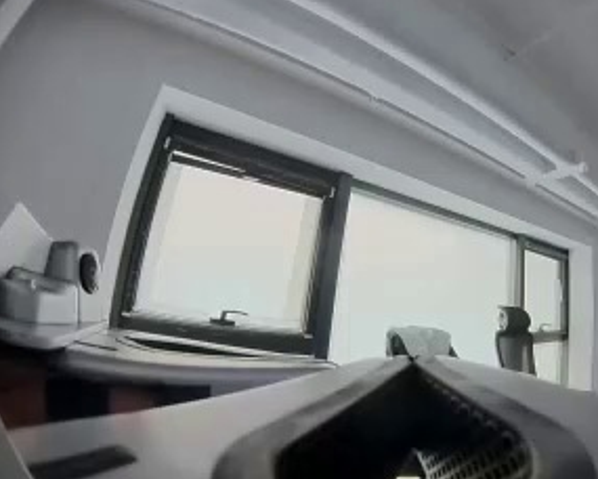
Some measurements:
Input: Could you estimate how far point (399, 118) is from the camera? Measure in centimetres.
Output: About 143 centimetres
Input: Is point (420, 112) in excess of 80 centimetres from the lens? Return a boolean.
Output: True
Input: what is distance of point (215, 131) to the camera
Measure in centimetres.
Output: About 150 centimetres
Input: What's the depth to point (424, 131)? Measure in centimetres.
Output: About 147 centimetres
Input: what is distance of point (538, 349) to the camera
Measure in centimetres.
Output: About 215 centimetres
Input: How far is point (575, 309) from where the picture was taken? Measure in centimetres.
Output: About 216 centimetres
